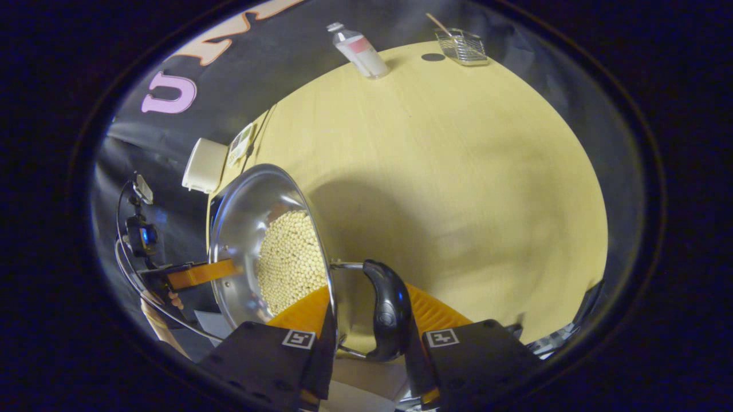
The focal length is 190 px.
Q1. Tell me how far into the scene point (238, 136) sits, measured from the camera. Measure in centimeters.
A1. Approximately 44.1 cm

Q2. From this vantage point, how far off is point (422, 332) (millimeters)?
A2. Approximately 70 mm

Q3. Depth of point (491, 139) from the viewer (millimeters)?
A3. Approximately 145 mm

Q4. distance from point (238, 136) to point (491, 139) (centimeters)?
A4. Approximately 65.0 cm

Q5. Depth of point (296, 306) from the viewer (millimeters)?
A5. Approximately 96 mm

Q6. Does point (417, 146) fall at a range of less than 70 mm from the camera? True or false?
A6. False

